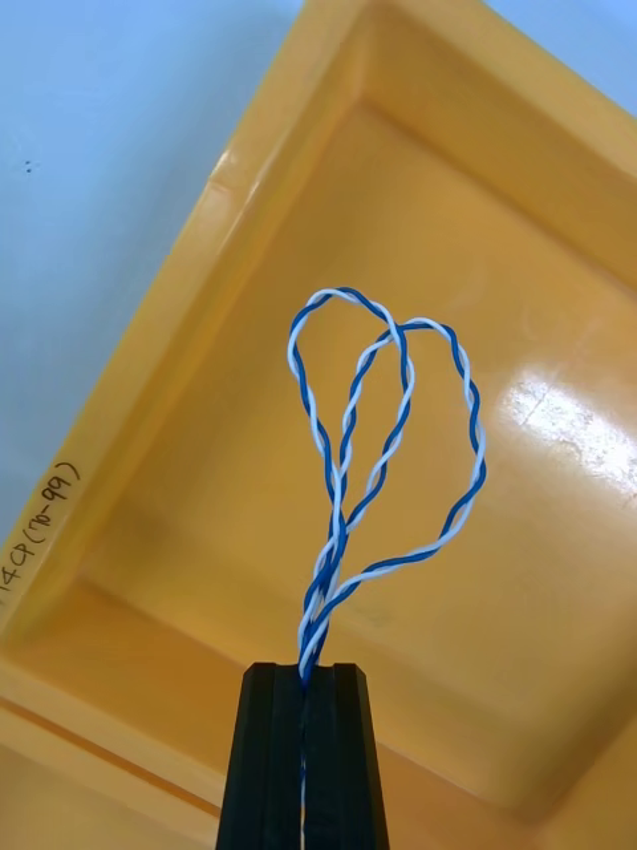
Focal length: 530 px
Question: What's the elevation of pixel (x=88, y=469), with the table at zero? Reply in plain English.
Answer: Its height is 0.066 m.

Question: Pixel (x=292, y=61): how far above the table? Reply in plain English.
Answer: Its height is 0.067 m.

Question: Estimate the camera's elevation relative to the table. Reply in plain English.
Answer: It's 0.253 m up.

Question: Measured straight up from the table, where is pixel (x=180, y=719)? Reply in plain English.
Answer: Its height is 0.047 m.

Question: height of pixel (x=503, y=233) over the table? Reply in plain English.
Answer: It's 0.000 m up.

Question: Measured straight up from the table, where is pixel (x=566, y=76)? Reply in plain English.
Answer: It's 0.059 m up.

